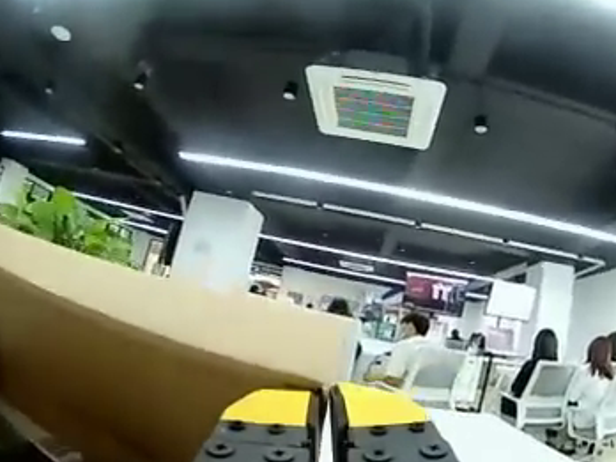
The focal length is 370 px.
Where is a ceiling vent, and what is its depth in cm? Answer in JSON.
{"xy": [386, 108], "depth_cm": 261.0}
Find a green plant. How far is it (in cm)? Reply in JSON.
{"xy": [57, 218], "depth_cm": 63.9}
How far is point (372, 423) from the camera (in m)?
0.082
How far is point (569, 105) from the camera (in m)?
2.304
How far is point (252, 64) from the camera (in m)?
2.712
